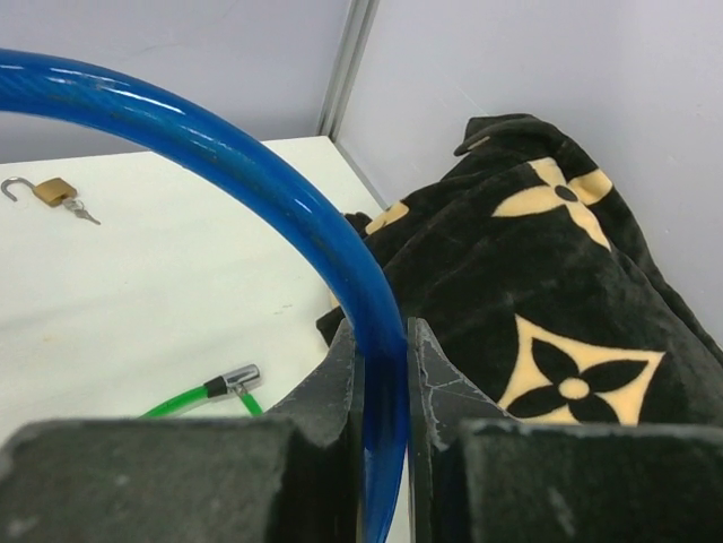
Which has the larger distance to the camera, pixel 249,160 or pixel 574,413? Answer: Pixel 574,413
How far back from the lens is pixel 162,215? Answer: 26.8 inches
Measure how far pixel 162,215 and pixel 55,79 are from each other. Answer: 25.0 inches
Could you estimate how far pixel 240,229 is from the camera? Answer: 27.8 inches
